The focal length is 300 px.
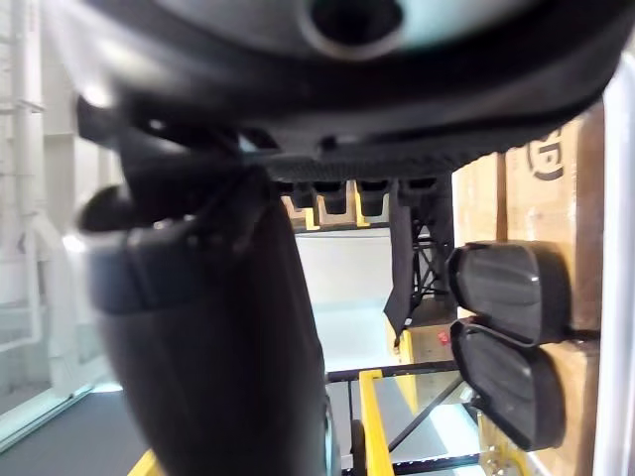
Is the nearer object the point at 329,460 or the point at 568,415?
the point at 329,460

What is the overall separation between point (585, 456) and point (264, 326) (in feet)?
1.834

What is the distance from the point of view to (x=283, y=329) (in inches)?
2.69

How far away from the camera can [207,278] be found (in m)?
0.054

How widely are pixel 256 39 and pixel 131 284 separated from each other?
4.4cm

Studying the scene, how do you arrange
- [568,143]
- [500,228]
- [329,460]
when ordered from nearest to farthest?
[329,460] < [568,143] < [500,228]

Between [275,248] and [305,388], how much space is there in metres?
0.035

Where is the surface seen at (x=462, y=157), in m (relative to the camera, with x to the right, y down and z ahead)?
(0.031, -0.019, 0.066)

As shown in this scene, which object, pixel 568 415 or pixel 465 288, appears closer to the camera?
pixel 568 415

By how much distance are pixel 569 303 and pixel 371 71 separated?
0.473m

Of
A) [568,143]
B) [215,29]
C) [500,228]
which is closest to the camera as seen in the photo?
[215,29]

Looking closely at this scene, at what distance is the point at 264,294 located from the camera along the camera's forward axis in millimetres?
64

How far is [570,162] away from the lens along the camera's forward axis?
37.8cm

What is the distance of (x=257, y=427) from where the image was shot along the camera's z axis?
0.063m

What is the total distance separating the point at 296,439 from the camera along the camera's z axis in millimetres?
71

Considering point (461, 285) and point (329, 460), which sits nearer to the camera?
point (329, 460)

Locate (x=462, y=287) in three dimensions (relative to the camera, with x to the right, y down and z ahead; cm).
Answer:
(28.6, 8.7, 61.7)

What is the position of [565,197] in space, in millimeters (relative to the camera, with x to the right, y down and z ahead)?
(312, -61, 387)

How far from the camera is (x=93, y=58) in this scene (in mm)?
48

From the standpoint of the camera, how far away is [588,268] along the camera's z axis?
364mm

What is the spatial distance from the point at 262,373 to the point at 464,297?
63.4 centimetres

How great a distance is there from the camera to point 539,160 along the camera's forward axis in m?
0.432

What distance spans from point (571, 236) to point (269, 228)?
44.7 cm
